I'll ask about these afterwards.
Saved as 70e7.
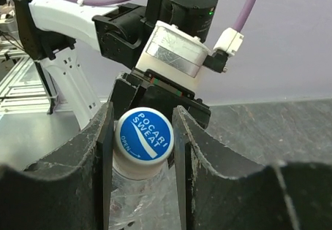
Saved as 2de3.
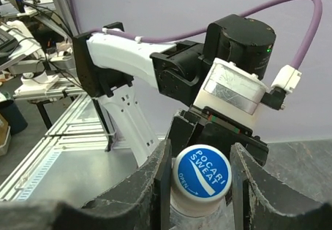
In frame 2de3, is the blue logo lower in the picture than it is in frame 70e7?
yes
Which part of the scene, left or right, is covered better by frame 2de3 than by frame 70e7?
left
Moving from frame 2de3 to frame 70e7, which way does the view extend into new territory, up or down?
down
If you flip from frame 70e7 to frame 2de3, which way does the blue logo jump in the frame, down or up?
down
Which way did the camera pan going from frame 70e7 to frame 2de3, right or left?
left
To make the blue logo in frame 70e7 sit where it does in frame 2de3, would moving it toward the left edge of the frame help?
no
